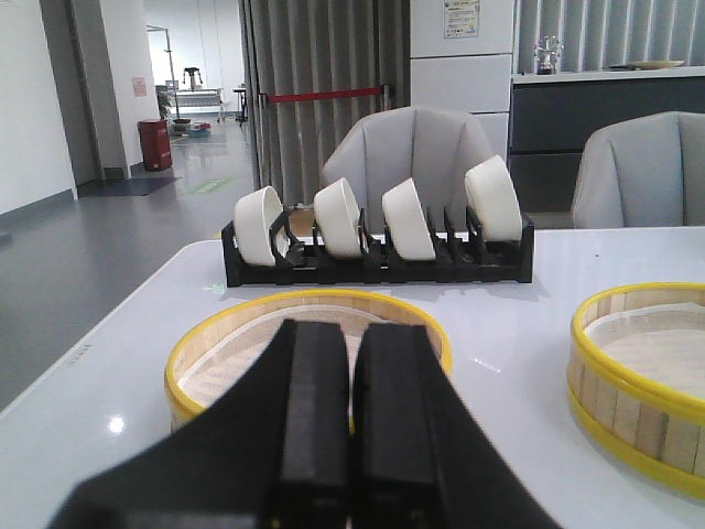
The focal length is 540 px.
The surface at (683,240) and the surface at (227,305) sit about 27.1 inches from each other.
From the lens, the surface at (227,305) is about 26.6 inches away.
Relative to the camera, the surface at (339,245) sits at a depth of 28.4 inches.
